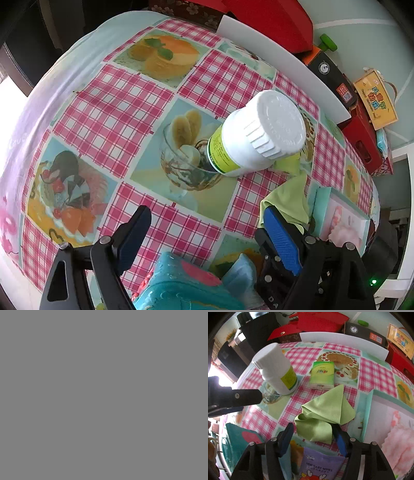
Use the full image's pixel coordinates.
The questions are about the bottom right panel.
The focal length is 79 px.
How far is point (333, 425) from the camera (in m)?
0.106
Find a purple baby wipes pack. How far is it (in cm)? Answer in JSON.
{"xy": [321, 465], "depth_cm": 8.9}
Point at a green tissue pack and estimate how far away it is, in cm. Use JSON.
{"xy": [321, 375], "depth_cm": 14.3}
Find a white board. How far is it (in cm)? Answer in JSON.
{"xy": [343, 339], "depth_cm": 22.3}
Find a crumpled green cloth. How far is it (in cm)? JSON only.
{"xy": [324, 414], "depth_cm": 11.3}
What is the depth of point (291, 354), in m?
0.230
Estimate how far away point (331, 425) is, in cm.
10.7
